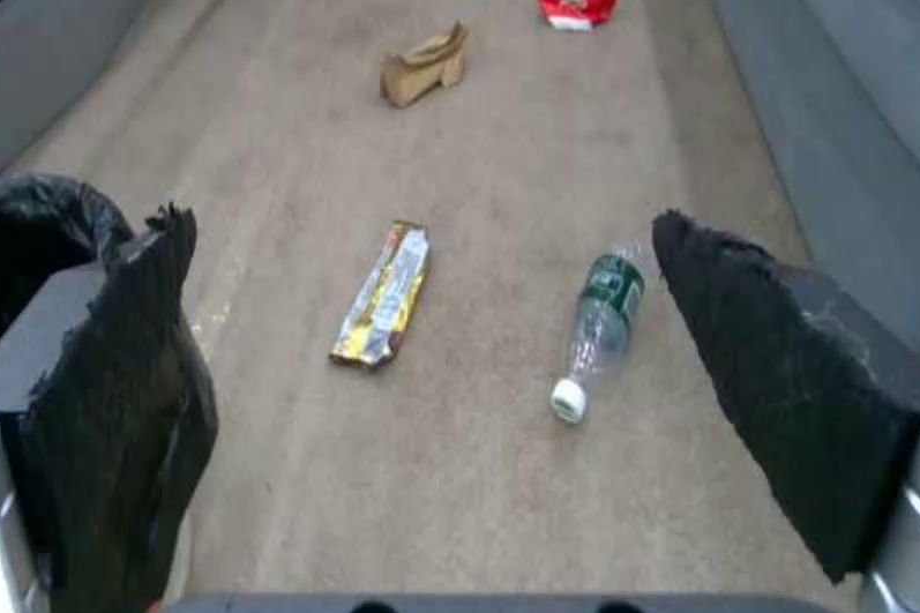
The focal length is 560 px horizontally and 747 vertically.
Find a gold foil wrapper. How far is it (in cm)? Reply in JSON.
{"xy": [378, 320], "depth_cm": 66.9}
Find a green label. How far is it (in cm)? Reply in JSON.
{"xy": [616, 283], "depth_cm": 58.8}
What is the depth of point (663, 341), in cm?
62.0
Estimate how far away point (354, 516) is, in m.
0.540
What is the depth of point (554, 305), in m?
0.670
